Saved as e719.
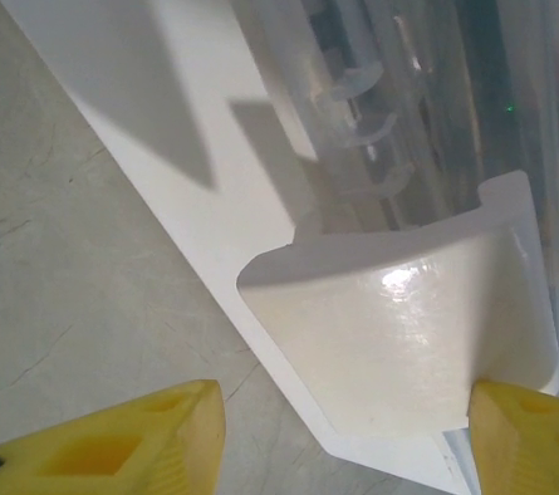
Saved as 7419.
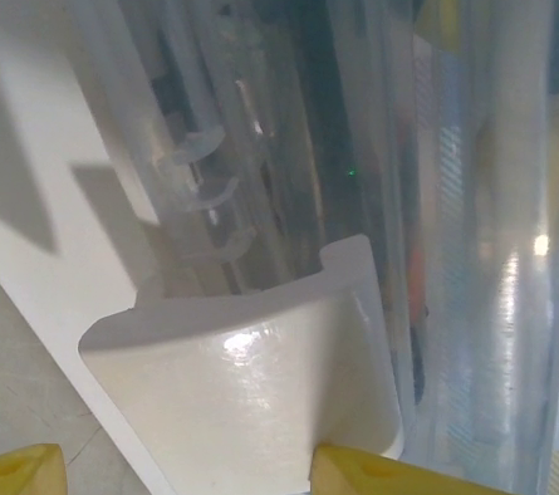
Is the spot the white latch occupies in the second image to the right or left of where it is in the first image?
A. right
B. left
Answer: B
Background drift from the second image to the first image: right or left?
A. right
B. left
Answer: A
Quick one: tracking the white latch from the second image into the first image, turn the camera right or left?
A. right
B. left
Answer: A
